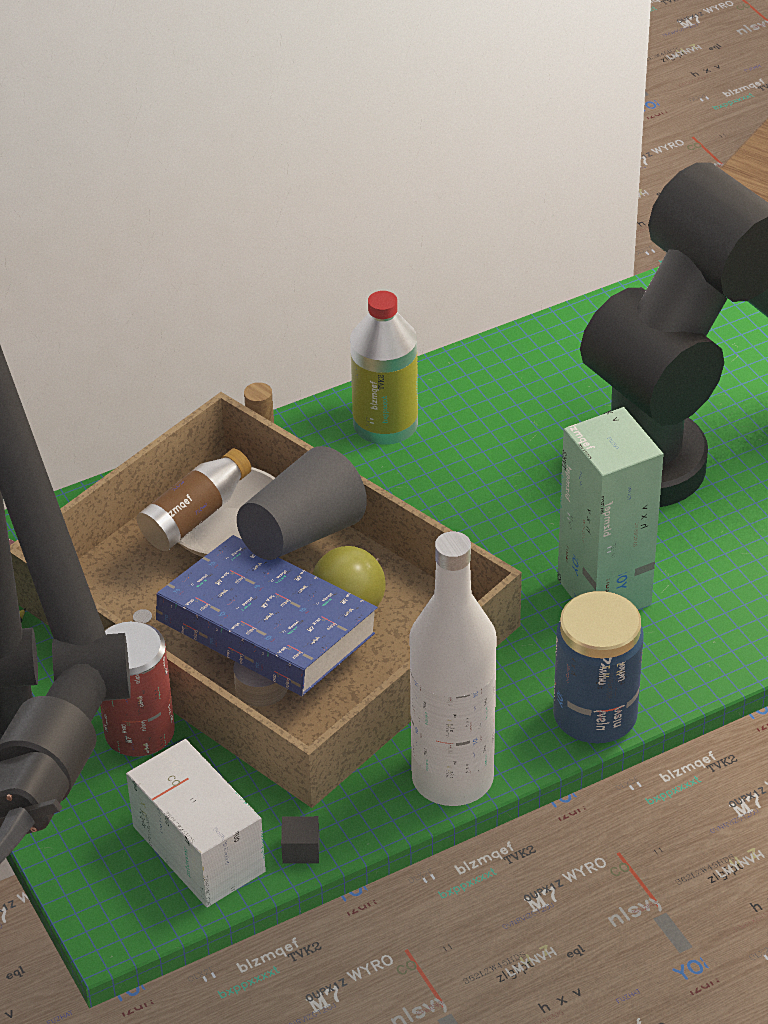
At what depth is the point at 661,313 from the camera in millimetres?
2520

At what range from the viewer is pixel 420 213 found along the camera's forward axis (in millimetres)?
3080

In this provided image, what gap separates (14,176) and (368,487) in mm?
540

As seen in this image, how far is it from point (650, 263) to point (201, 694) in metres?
2.180

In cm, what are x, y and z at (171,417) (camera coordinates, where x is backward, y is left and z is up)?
(-309.0, 25.4, 11.3)

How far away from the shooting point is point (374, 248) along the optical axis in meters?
3.079

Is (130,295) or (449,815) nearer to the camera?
(449,815)

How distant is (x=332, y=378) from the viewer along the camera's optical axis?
3184 millimetres

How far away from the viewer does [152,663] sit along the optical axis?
7.646 feet

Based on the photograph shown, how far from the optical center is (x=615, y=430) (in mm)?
2417

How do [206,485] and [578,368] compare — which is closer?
[206,485]

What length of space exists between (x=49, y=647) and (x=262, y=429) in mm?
319

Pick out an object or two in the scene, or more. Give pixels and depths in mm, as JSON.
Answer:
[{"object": "cup", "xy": [303, 504], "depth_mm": 2482}, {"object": "bottle", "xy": [384, 373], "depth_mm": 2639}]

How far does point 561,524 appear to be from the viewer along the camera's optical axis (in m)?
2.506

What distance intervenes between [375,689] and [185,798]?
210 mm

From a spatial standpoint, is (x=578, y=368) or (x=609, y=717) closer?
(x=609, y=717)

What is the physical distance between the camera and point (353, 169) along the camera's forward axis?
117.44 inches

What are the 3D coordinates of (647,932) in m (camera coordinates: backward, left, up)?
(-3.398, -0.347, -0.553)
